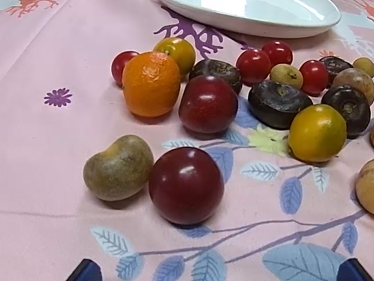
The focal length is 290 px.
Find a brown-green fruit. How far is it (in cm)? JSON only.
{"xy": [119, 167], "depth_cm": 13.7}
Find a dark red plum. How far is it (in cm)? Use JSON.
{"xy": [186, 185], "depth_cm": 13.5}
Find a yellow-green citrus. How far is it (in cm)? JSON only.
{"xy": [317, 133], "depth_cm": 17.3}
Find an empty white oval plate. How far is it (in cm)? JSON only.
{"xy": [245, 0], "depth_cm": 35.4}
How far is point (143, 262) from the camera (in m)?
0.138
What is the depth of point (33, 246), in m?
0.133
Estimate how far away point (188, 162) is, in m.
0.138
